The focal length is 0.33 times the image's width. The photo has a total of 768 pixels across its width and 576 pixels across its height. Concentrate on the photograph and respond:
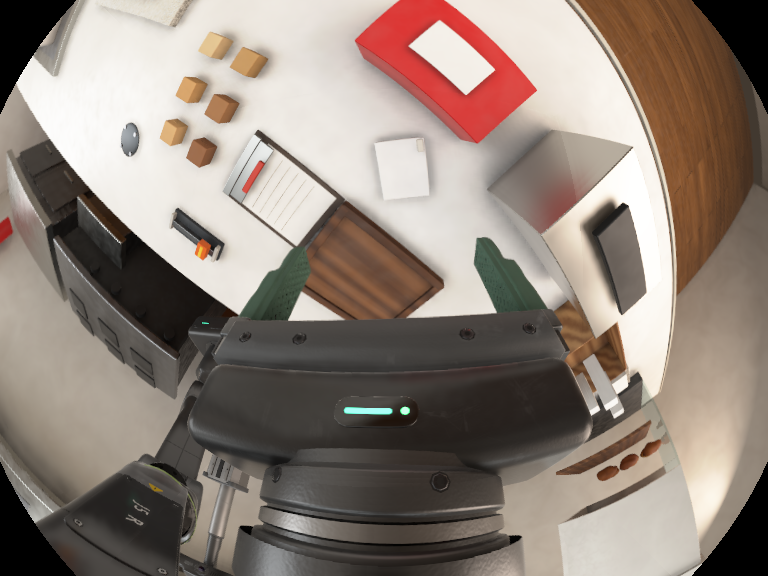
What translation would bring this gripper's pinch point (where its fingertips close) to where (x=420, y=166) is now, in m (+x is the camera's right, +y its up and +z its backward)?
(0.052, 0.163, -0.192)

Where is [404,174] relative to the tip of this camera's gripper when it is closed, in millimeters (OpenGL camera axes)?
(27, 153, -201)

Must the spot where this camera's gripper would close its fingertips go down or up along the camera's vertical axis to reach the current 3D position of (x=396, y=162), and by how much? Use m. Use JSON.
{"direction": "up", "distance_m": 0.168}

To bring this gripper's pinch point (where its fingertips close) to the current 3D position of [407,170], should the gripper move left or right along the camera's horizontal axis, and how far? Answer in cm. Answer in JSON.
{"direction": "right", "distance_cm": 3.2}

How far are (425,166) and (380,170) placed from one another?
0.07 metres

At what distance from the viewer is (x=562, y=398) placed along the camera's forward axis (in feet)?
0.16

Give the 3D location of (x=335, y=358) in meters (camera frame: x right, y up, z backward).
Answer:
(-0.013, -0.019, -0.067)

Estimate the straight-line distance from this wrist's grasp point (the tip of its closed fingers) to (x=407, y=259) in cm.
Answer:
28.0

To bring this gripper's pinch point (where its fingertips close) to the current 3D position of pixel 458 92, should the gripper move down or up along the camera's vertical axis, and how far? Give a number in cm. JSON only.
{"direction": "up", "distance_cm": 20.8}

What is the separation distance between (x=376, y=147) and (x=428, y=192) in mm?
108

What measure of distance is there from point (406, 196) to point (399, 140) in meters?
0.09

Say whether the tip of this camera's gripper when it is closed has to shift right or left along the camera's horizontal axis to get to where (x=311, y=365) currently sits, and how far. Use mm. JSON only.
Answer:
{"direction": "left", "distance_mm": 24}

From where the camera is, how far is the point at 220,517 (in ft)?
1.34

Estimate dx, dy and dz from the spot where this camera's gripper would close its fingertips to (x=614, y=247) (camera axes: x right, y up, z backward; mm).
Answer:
(263, 25, -44)

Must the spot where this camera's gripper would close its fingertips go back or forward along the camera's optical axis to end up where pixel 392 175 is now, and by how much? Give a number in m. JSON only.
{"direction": "forward", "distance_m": 0.203}

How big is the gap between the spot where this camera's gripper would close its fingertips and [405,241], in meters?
0.29

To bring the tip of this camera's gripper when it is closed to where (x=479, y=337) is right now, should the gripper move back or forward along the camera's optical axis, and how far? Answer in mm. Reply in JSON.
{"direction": "back", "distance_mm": 93}

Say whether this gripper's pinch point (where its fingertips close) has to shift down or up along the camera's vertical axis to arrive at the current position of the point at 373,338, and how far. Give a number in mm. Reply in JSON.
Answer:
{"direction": "down", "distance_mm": 37}

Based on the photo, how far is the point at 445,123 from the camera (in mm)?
313

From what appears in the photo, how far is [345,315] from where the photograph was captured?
52.2 cm
